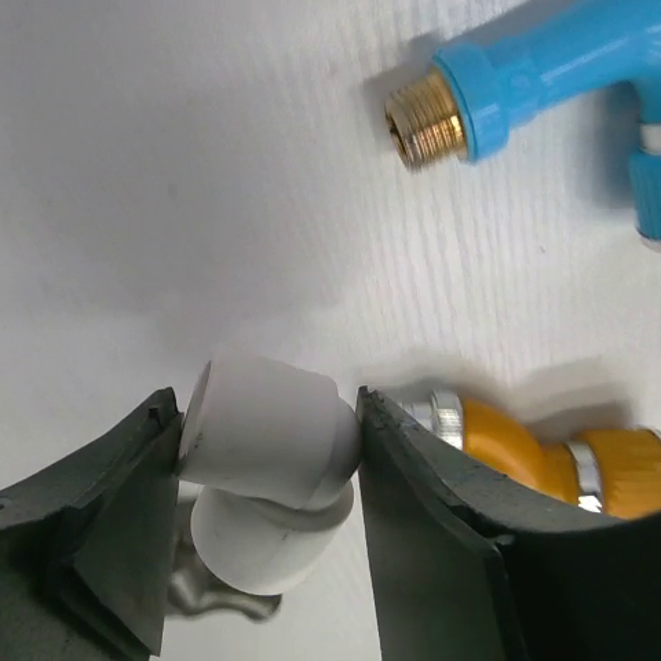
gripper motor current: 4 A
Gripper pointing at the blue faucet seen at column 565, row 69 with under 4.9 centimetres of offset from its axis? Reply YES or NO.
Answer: NO
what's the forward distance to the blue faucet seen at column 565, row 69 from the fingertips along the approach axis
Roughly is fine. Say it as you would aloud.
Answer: Four centimetres
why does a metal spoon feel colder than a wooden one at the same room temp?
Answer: Metal conducts heat away from your hand faster than wood does.
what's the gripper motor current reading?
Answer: 4 A
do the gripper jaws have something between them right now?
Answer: Yes, there's a white fitting between the jaws.
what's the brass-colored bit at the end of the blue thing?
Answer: a threaded connector
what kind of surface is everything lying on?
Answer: A pale, whitish surface with a faint wood-grain pattern.
